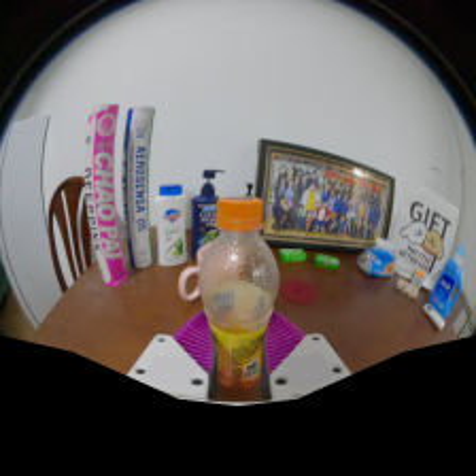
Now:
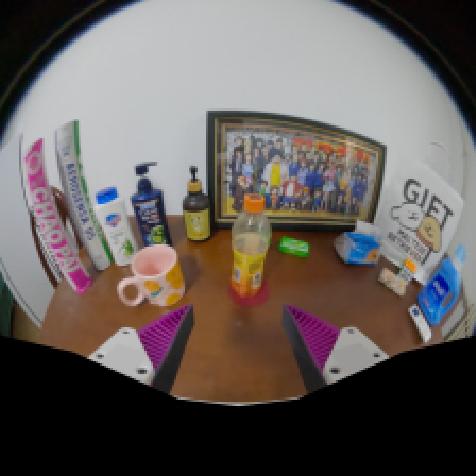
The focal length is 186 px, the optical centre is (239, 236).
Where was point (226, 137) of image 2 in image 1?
[273, 164]
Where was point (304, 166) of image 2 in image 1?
[333, 195]
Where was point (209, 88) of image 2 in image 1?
[259, 119]
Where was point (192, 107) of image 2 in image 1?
[243, 134]
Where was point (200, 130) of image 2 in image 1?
[249, 156]
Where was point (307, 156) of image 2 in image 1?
[335, 186]
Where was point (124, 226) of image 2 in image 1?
[181, 224]
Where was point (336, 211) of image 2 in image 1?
[356, 235]
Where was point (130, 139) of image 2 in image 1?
[181, 151]
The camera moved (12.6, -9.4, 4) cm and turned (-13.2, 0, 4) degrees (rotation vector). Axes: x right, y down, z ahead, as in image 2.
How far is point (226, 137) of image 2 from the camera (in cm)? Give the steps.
Match in image 1: (273, 164)
Lens distortion: too large to triangulate
Depth: about 45.9 cm
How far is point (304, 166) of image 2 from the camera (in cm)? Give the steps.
Match in image 1: (333, 195)
Lens distortion: too large to triangulate
Depth: about 50.3 cm
